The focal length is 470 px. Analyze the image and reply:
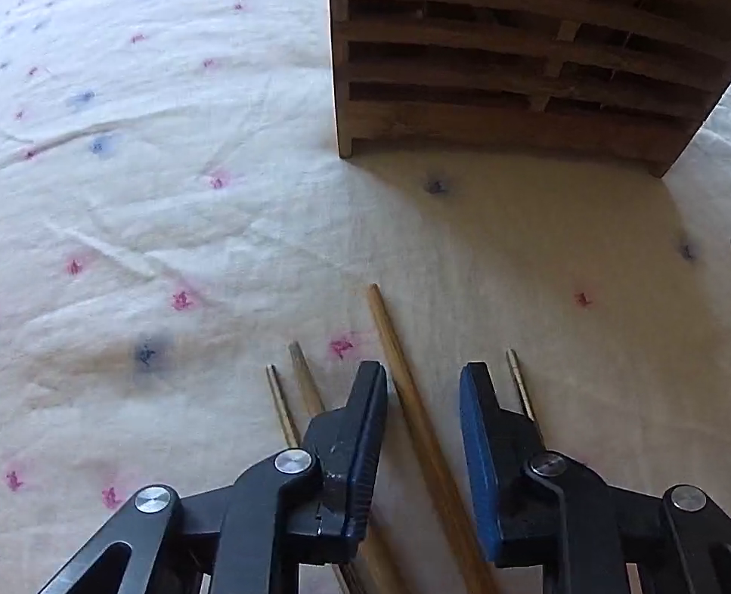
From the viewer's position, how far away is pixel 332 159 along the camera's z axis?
6.47 inches

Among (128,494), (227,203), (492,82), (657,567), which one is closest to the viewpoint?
(657,567)

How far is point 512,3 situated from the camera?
10.7 centimetres

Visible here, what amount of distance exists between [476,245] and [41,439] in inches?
6.15

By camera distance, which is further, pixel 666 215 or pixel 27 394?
pixel 666 215

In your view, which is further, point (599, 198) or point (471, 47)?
point (599, 198)

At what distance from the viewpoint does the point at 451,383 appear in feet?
0.42

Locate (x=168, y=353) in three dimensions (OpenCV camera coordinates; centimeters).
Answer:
(-5.9, 1.7, 13.1)

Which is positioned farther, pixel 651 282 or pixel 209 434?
pixel 651 282

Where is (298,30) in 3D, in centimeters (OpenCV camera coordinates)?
(-3.6, -12.9, 20.1)

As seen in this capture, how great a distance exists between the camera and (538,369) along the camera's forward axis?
13.1 centimetres

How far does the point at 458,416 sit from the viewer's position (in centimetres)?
12.5

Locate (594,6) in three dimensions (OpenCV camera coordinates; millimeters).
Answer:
(64, -83, 103)

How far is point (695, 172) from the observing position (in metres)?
0.17

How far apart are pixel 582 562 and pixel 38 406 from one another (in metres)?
0.15

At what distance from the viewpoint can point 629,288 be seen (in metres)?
0.14

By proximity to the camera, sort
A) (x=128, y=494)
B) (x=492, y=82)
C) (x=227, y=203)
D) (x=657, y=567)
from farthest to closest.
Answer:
1. (x=227, y=203)
2. (x=492, y=82)
3. (x=128, y=494)
4. (x=657, y=567)

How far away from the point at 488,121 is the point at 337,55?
5.8 cm

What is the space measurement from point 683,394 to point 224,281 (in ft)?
0.50

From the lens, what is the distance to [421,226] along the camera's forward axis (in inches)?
5.99

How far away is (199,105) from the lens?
0.580 feet

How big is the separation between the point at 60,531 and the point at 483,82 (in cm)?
19.2

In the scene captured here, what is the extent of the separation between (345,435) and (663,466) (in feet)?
0.33
